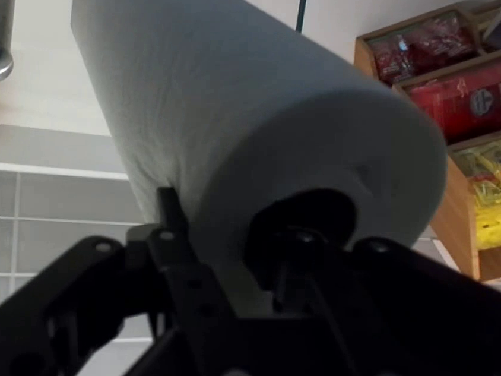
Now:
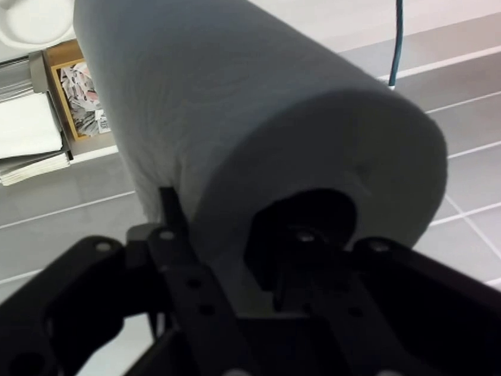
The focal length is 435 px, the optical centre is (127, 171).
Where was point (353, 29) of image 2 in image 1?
hidden
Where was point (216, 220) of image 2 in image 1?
moved
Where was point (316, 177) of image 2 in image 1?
moved
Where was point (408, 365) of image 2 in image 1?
on the gripper
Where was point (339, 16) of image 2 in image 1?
hidden
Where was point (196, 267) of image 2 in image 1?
on the gripper
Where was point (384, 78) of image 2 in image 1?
hidden
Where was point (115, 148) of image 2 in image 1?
out of view
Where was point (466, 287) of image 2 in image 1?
on the gripper
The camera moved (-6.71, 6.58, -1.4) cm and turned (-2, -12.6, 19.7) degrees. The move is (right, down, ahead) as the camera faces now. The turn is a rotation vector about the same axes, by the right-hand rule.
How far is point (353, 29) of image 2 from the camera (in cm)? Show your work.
Match in image 1: hidden, so can't triangulate
Depth ≈ 88.2 cm
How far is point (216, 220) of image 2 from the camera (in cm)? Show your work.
Match in image 1: it moved, so can't triangulate
Depth ≈ 13.6 cm
